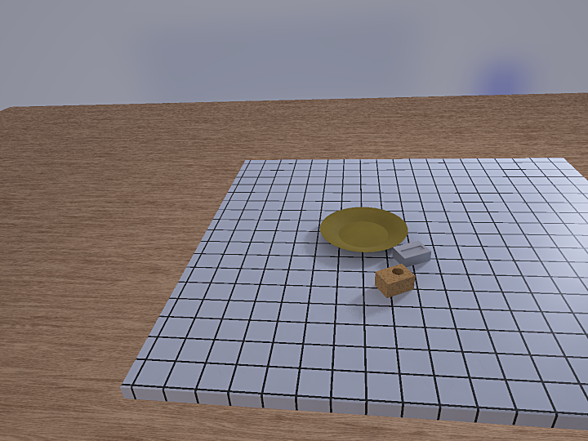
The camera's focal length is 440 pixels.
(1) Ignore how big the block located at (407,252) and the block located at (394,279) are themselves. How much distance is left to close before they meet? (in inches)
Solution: 1.2
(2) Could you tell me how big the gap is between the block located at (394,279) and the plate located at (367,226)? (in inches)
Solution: 2.8
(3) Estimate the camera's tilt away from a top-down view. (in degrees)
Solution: 60
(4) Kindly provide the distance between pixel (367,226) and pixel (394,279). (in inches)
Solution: 9.6
